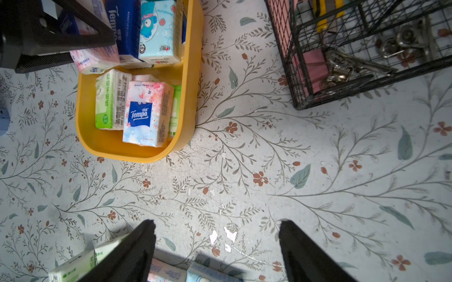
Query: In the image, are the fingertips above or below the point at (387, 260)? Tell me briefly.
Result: The fingertips appear above the point at (387, 260) in the image.
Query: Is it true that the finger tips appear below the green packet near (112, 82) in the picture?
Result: Yes.
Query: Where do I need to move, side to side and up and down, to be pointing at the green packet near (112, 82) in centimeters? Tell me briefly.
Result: Go 14.2cm left and 5.6cm up.
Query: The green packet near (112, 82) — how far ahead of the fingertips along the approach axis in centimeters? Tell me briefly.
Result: Roughly 15.2cm ahead of the tips.
